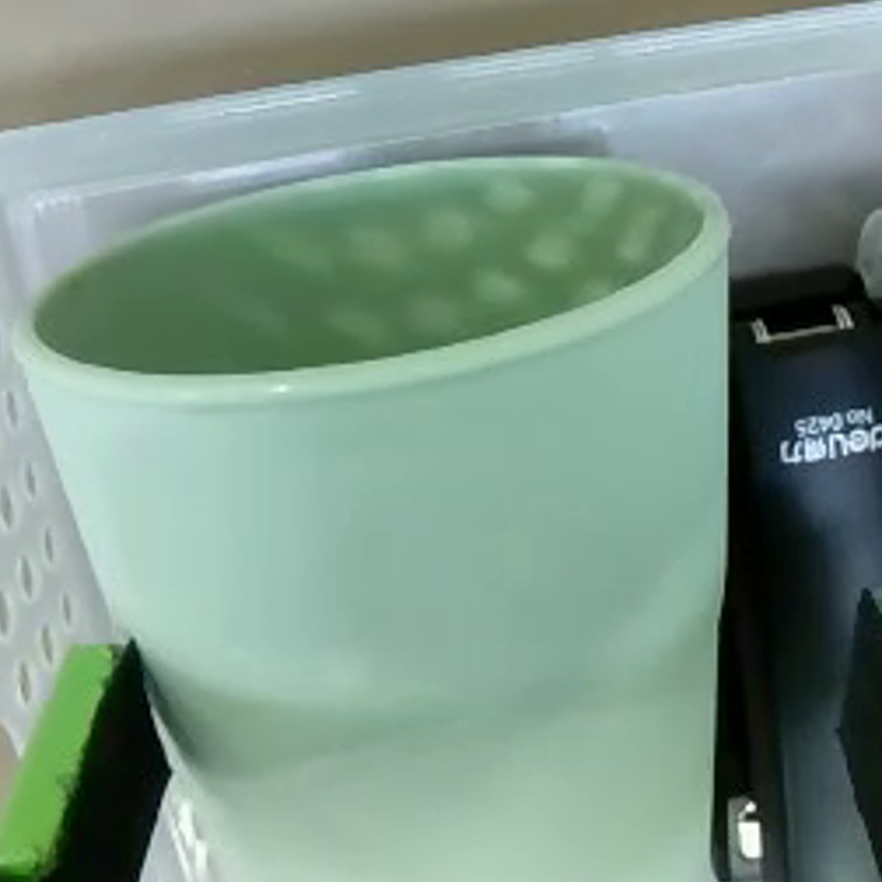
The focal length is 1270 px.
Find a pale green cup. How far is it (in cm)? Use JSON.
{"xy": [386, 425], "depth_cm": 10.9}
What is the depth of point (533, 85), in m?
0.13
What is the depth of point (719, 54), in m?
0.13
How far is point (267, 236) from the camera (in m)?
0.15
